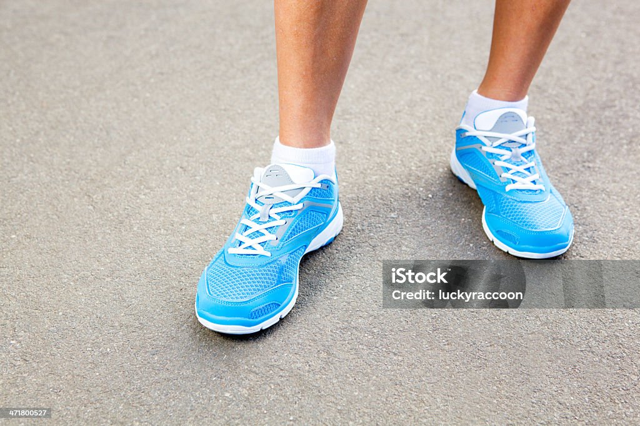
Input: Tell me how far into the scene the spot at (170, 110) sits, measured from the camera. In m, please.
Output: 1.254 m
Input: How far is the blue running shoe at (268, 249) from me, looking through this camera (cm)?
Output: 92.2 cm
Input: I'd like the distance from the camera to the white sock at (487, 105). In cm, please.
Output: 101.9 cm
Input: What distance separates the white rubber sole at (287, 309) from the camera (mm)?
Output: 910 mm
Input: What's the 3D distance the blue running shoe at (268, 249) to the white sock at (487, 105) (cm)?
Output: 30.7 cm
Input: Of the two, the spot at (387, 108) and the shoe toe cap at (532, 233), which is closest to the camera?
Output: the shoe toe cap at (532, 233)
